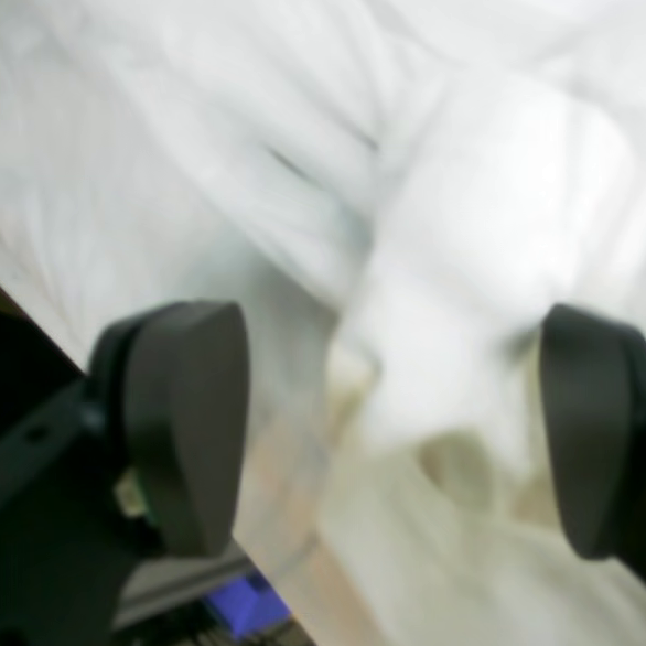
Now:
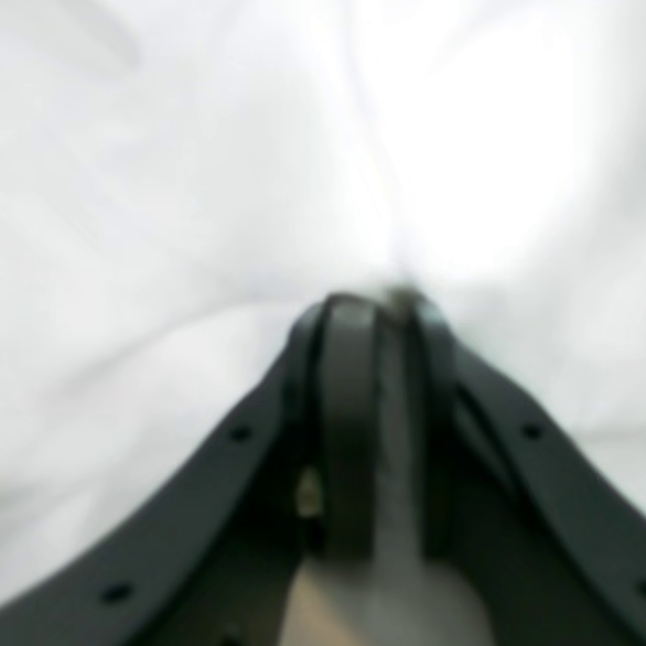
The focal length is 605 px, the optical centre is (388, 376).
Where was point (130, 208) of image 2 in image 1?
out of view
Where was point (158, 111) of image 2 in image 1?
out of view
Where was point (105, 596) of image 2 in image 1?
on the gripper
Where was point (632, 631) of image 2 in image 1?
on the gripper
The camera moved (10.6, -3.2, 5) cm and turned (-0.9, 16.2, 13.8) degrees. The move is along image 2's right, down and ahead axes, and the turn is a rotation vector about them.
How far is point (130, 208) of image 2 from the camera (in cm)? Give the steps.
Match in image 1: out of view, so can't triangulate
Depth ≈ 12.4 cm
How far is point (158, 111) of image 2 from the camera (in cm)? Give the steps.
Match in image 1: out of view, so can't triangulate
Depth ≈ 12.3 cm
